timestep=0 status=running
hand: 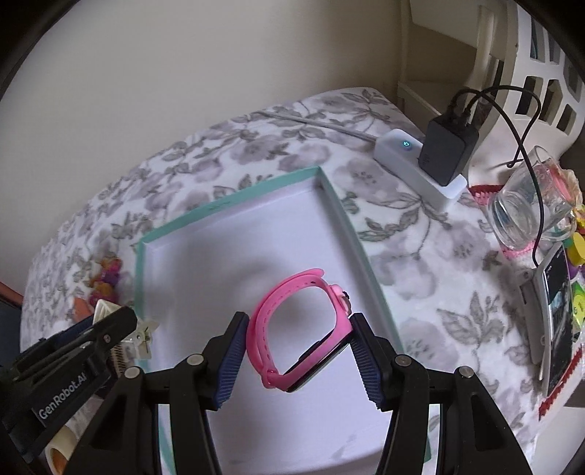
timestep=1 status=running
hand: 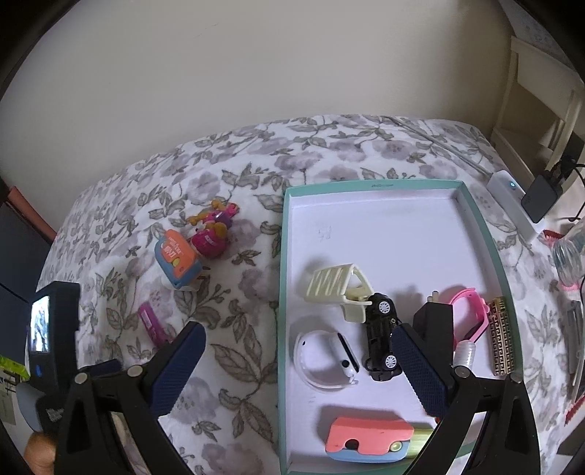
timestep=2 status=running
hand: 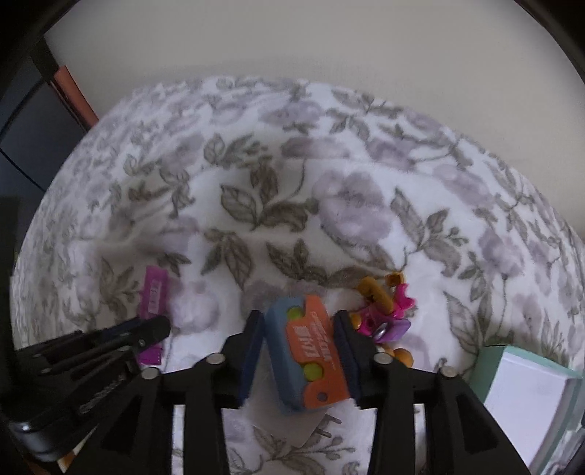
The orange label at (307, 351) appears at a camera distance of 111 mm.
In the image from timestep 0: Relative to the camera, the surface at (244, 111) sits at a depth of 362 mm.
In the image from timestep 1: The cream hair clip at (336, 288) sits 160 mm from the camera.
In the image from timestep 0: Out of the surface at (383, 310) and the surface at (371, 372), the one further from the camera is the surface at (383, 310).
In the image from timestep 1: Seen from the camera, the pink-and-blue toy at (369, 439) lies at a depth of 125 mm.
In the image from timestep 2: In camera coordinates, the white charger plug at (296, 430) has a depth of 104 mm.
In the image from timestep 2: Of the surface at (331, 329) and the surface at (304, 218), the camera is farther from the surface at (304, 218).
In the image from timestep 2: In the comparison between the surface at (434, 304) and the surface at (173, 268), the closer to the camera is the surface at (434, 304).
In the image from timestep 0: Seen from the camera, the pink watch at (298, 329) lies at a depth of 184 mm.
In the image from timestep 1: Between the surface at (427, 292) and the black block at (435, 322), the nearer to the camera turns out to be the black block at (435, 322).
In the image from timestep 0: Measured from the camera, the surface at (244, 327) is 110 mm away.
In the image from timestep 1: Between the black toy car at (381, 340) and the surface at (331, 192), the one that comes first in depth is the black toy car at (381, 340).
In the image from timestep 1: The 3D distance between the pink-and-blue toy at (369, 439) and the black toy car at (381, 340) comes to 83 mm.
